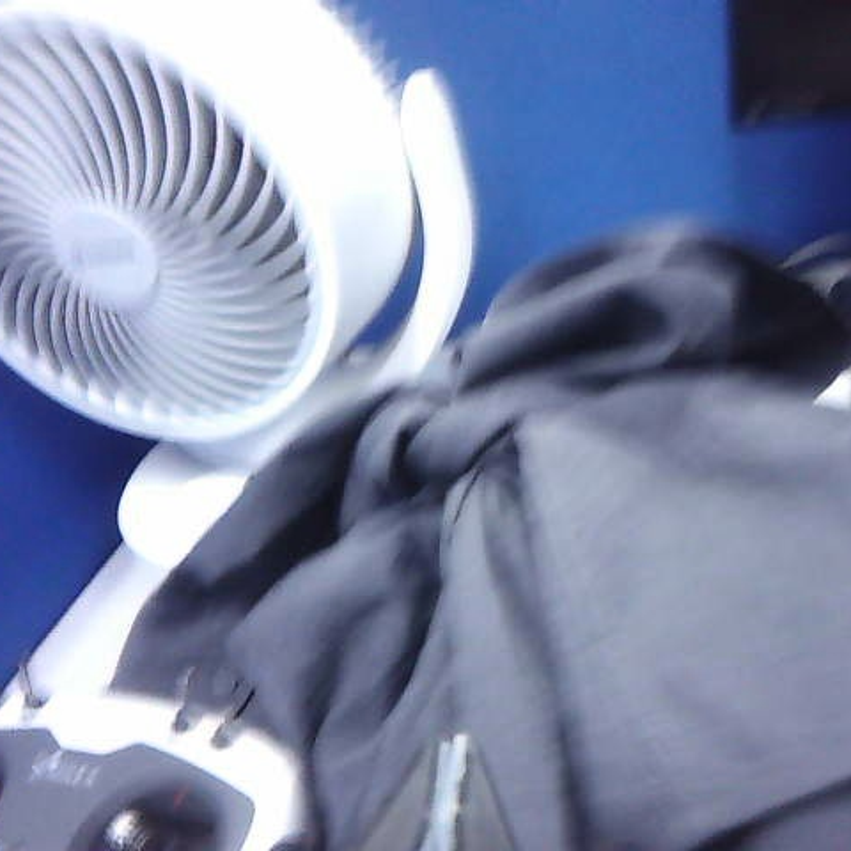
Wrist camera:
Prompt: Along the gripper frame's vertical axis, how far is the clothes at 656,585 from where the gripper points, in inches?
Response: down 2.3 inches

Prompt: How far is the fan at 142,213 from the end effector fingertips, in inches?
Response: 12.9 inches

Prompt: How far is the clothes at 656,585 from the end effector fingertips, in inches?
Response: 4.8 inches

